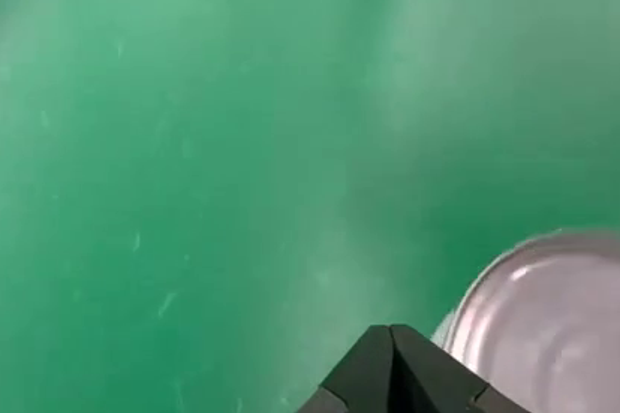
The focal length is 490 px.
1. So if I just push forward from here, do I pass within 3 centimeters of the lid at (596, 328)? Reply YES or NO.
NO.
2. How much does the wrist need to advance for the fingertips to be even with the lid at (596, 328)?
Approx. 2.1 centimeters.
